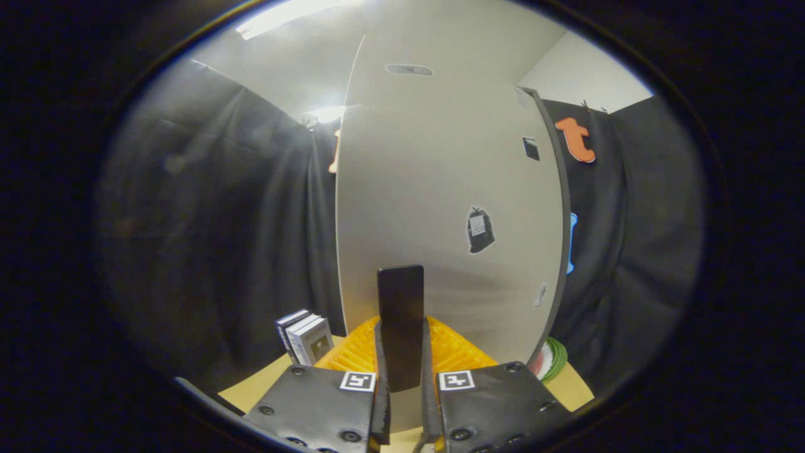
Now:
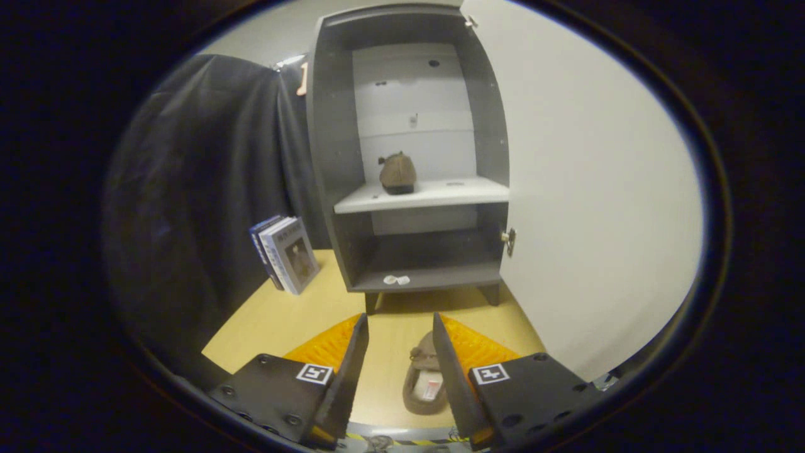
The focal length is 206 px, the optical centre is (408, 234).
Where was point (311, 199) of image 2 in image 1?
[332, 292]
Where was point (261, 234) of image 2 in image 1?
[288, 329]
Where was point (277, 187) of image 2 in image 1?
[301, 274]
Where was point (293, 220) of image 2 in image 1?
[319, 320]
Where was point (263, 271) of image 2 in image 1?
[282, 349]
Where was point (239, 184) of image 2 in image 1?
[263, 263]
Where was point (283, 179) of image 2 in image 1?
[307, 261]
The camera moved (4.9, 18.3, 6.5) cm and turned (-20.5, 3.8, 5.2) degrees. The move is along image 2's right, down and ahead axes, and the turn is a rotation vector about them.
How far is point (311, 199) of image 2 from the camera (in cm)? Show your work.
Match in image 1: (332, 292)
Lens distortion: too large to triangulate
Depth ≈ 89.9 cm
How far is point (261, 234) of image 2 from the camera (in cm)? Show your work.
Match in image 1: (288, 329)
Lens distortion: too large to triangulate
Depth ≈ 47.3 cm
